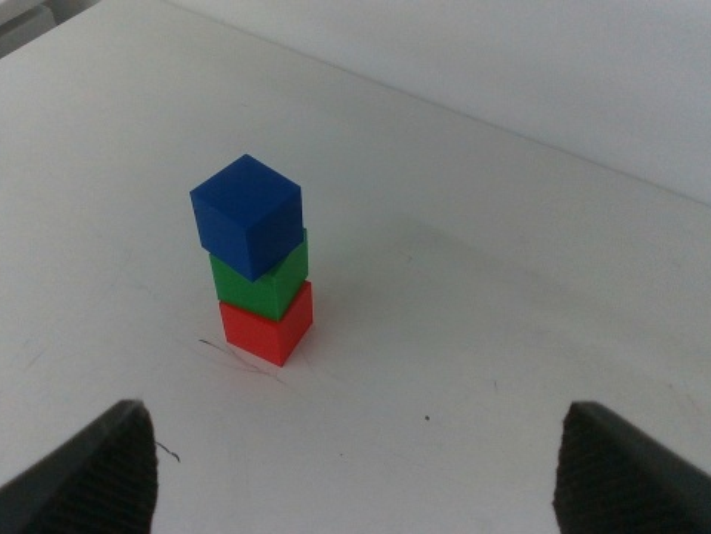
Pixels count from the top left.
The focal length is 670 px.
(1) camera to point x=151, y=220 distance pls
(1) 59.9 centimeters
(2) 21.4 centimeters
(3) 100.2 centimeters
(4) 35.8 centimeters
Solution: (1) 59.9 centimeters
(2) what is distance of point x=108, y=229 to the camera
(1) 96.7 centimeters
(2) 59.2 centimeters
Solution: (2) 59.2 centimeters
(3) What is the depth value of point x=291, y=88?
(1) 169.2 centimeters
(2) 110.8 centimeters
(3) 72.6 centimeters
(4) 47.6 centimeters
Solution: (3) 72.6 centimeters
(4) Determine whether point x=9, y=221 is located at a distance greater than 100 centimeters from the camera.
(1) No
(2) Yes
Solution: (1) No
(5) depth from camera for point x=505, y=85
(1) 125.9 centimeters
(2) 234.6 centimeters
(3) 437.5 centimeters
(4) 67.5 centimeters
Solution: (4) 67.5 centimeters
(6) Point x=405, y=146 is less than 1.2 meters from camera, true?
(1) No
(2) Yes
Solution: (2) Yes
